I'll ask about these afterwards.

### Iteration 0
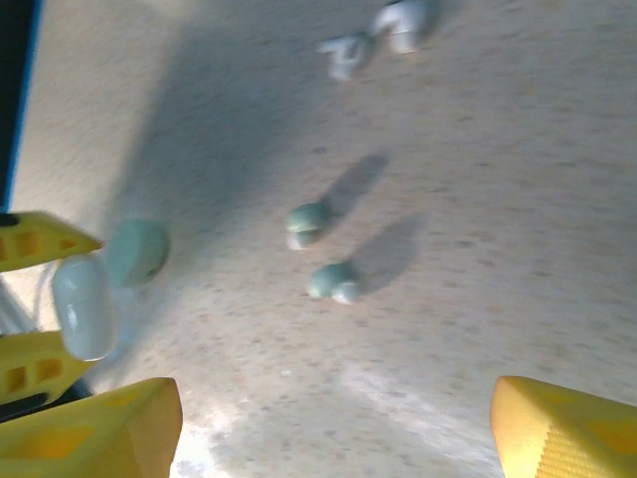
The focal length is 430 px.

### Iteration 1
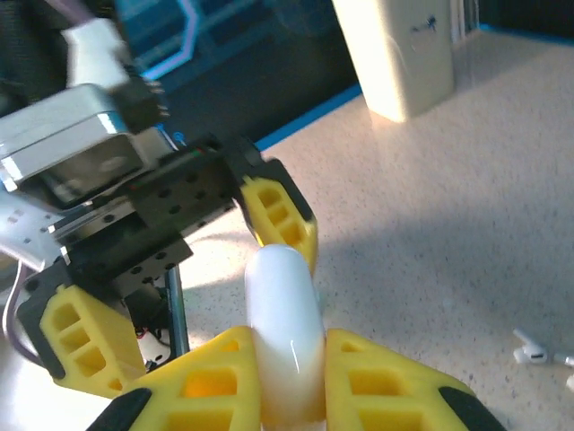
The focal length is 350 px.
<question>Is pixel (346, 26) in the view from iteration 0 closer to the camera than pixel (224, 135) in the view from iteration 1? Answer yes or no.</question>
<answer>yes</answer>
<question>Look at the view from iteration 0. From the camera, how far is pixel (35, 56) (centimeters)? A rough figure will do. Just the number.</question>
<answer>56</answer>
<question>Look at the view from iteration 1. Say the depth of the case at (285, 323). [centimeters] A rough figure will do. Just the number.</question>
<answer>9</answer>
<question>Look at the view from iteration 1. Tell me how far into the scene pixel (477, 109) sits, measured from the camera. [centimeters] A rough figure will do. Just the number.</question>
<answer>53</answer>
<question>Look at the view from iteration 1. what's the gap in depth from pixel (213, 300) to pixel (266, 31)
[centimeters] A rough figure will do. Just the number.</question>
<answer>17</answer>
